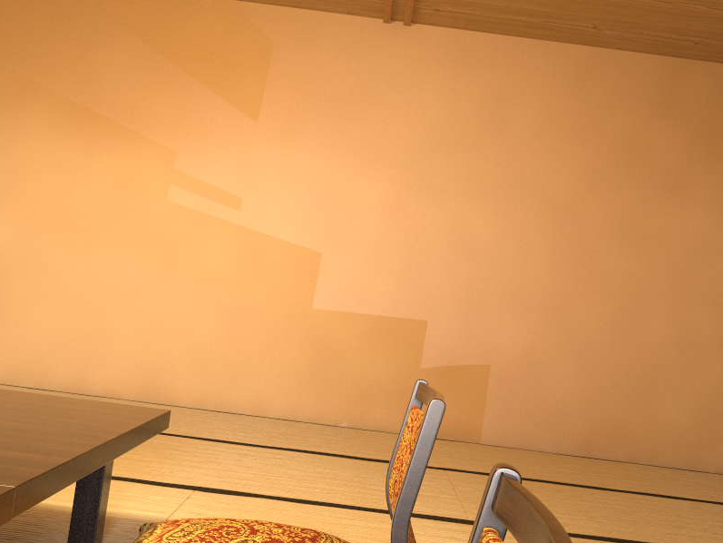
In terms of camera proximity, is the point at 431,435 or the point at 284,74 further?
the point at 284,74

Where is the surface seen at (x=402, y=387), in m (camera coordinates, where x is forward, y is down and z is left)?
(4.84, 0.70, -0.25)

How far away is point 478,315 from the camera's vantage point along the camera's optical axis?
15.9ft

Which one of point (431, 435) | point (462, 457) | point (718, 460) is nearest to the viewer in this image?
point (431, 435)

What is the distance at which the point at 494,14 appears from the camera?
4.63 m

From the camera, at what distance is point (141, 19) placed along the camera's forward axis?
196 inches

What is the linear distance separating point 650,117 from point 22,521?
4140 millimetres

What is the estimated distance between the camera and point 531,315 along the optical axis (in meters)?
4.86

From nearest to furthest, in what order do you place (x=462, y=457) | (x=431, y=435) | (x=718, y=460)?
(x=431, y=435) < (x=462, y=457) < (x=718, y=460)

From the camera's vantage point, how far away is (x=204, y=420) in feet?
14.5

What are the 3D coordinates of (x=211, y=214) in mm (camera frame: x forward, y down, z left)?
(4905, -344, 908)

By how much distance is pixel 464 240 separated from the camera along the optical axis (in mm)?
4882

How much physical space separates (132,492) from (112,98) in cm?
296

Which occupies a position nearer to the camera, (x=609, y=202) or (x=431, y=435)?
(x=431, y=435)

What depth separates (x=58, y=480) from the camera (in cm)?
146

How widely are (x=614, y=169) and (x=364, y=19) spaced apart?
5.90 feet

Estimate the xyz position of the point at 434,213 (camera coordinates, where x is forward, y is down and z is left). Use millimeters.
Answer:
(4893, -351, -443)

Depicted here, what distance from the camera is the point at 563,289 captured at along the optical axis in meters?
4.87

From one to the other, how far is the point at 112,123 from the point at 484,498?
178 inches

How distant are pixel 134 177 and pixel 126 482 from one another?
2.52 m

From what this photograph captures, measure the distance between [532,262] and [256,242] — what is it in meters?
1.69

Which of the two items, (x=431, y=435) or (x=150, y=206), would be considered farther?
(x=150, y=206)

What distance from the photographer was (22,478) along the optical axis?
1.33 meters
